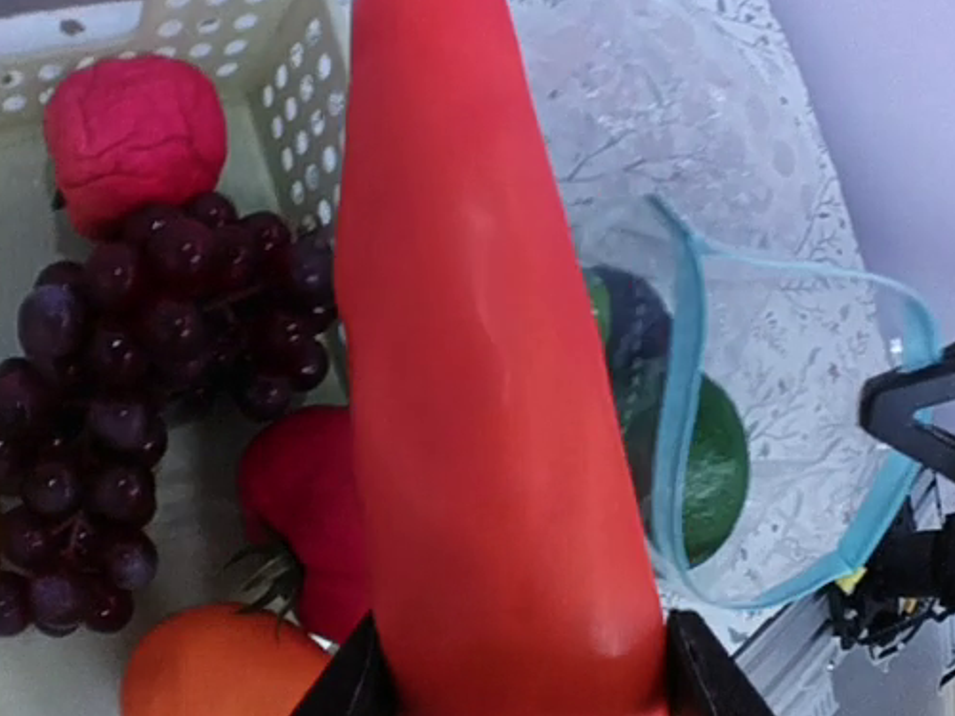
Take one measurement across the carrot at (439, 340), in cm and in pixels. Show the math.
Real span ≈ 3.3 cm
Edges: (351, 360), (589, 307)
Span in the image = √((589 - 351)² + (360 - 307)²) = 244 px
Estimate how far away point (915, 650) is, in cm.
55.1
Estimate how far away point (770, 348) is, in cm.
47.0
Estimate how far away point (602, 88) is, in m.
0.417
